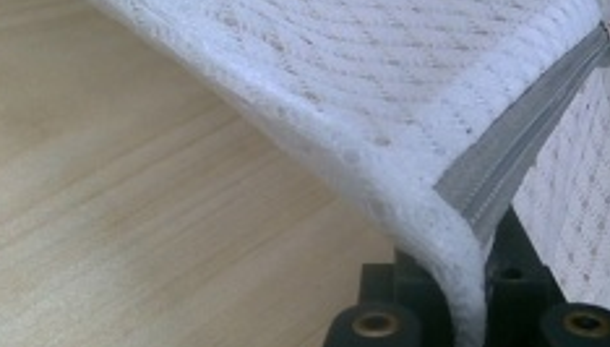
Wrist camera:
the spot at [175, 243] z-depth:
138 millimetres
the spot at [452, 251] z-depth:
82 millimetres
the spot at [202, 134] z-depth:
152 millimetres
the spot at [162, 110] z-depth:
151 millimetres
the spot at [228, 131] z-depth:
154 millimetres
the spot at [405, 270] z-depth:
84 millimetres
